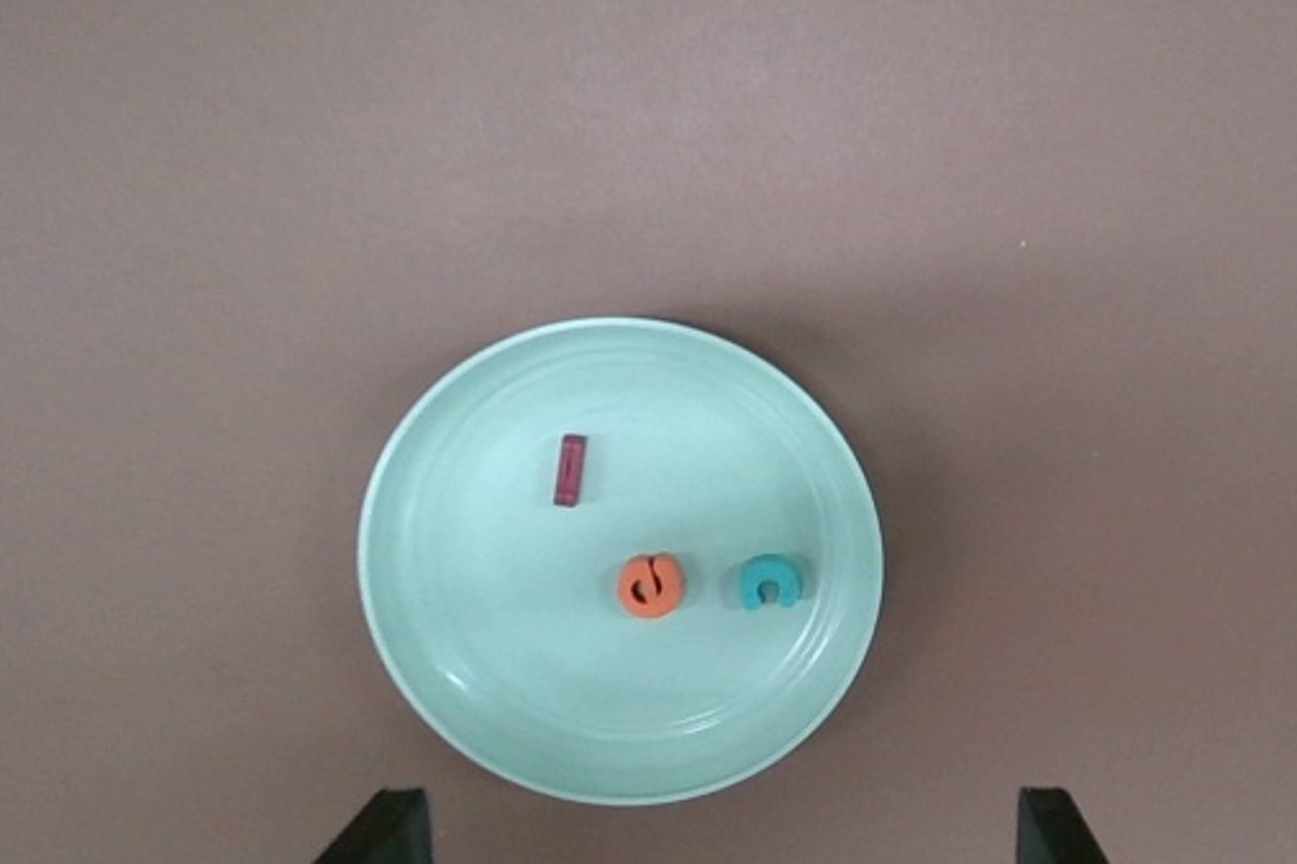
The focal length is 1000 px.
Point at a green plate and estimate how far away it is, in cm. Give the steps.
Position in the image: (506, 634)
Endpoints: (360, 561), (880, 561)
Size in pixels = 880 − 360 = 520 px
True size ≈ 19.5 cm
Distance = focal length × true size / size in pixels = 1000 × 19.5 / 520 = 37.5 cm
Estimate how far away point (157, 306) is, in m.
0.37
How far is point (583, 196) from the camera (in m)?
0.37
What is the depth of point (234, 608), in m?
0.40
